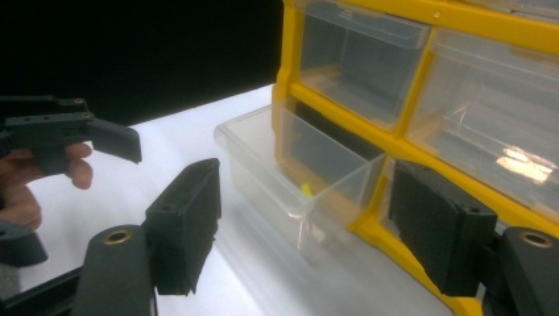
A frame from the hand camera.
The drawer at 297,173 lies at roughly 32 cm from the camera.
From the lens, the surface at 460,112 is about 19 cm away.
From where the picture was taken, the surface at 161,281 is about 7 cm away.
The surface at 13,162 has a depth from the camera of 21 cm.
